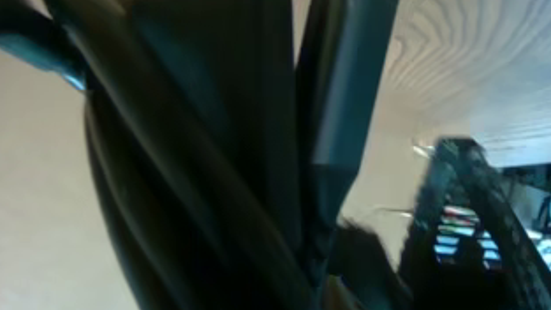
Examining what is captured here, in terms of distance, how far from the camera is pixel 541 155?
2.204 feet

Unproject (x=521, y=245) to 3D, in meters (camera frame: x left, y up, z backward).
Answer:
(-0.096, -0.035, -0.224)

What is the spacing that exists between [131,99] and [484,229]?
18.2 cm

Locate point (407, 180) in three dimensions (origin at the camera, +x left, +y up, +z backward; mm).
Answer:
(-207, -39, -893)

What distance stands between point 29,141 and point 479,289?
2.650ft

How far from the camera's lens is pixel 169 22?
9.7 cm

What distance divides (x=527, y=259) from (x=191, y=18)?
0.182m

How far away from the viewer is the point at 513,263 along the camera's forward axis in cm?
22.6

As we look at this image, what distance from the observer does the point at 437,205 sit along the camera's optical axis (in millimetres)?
237

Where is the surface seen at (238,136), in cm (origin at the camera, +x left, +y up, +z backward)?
(0.6, 0.3, -9.4)

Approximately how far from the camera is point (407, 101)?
2.046 feet

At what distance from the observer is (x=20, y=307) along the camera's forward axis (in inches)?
34.39

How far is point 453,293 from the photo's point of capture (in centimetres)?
24.0

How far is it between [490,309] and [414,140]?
658 millimetres

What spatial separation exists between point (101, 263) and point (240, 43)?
846 mm

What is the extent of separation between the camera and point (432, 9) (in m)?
0.349

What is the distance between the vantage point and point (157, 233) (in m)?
0.082

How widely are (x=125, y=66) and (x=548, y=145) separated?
613 millimetres
